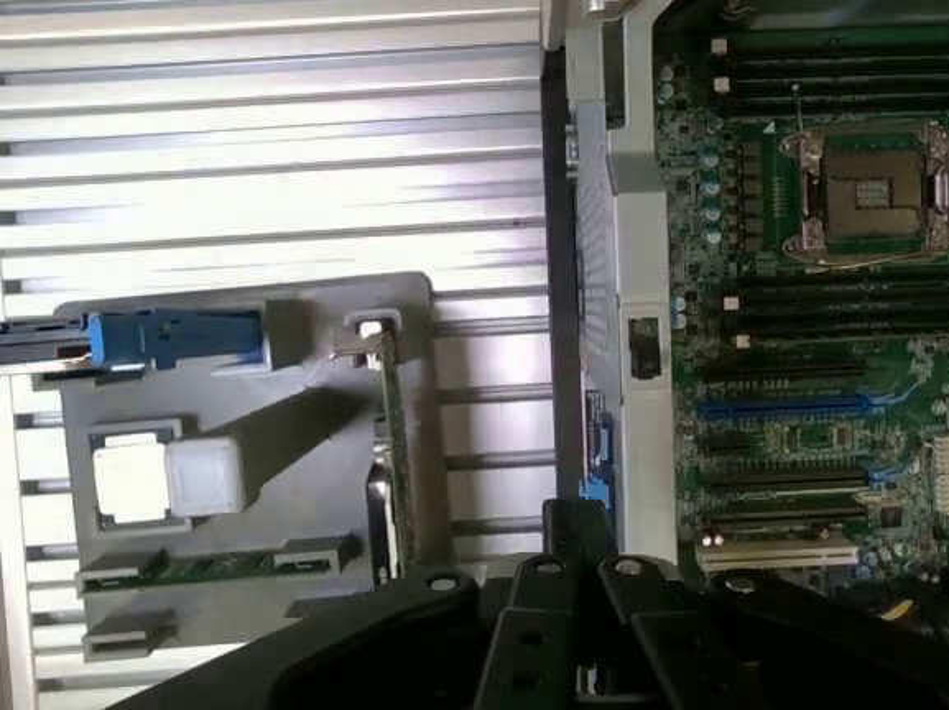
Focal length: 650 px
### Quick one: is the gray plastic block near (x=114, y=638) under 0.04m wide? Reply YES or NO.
YES

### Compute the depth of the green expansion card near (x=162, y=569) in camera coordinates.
about 0.361m

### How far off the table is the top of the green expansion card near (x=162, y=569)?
about 0.033m

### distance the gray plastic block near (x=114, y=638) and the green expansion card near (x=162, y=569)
about 0.040m

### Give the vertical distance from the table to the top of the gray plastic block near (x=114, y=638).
about 0.037m

